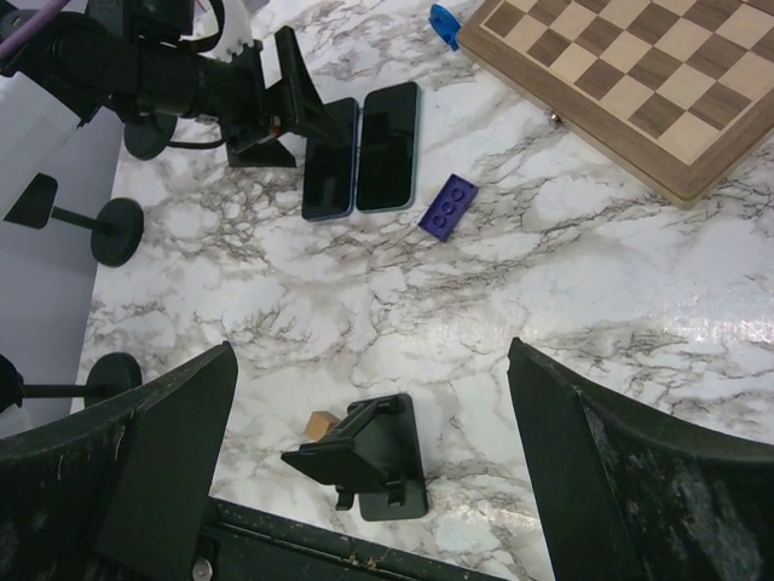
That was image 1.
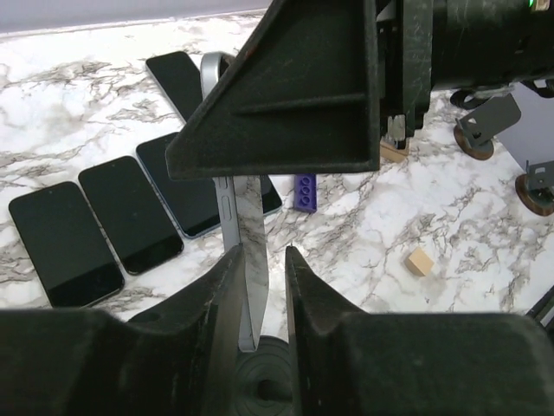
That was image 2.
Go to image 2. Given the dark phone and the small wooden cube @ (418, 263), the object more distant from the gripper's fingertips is the small wooden cube.
